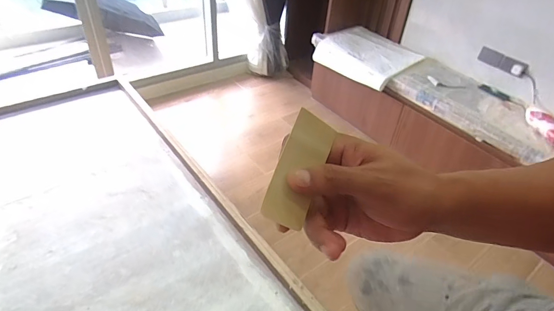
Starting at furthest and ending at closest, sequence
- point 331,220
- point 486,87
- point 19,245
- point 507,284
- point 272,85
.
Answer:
point 272,85, point 486,87, point 19,245, point 507,284, point 331,220

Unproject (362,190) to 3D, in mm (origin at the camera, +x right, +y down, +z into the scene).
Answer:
(61, 25, 255)

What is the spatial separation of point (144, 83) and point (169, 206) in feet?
4.345

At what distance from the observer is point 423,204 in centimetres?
26.6

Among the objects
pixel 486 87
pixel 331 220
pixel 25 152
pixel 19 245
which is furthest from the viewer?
pixel 486 87

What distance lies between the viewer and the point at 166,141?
5.371 ft

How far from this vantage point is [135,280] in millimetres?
1124

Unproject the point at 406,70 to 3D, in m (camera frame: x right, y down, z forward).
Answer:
(0.736, -0.480, 2.014)

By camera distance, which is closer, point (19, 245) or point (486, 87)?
point (19, 245)

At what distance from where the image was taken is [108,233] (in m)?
1.272

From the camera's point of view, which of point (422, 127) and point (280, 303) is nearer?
point (280, 303)

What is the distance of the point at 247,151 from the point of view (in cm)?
222.4

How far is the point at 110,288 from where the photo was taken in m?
1.099

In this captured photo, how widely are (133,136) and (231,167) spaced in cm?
59.6

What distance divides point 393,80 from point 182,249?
1406mm

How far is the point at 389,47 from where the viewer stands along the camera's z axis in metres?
2.274

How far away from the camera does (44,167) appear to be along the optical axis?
153.4 cm

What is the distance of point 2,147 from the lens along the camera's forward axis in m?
1.657

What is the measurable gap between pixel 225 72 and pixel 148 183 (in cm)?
152.9

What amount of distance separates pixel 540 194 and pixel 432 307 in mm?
336

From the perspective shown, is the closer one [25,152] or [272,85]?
[25,152]

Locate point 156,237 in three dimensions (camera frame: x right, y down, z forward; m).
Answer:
(-0.411, 0.280, 1.255)

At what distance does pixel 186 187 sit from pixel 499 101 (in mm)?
1596
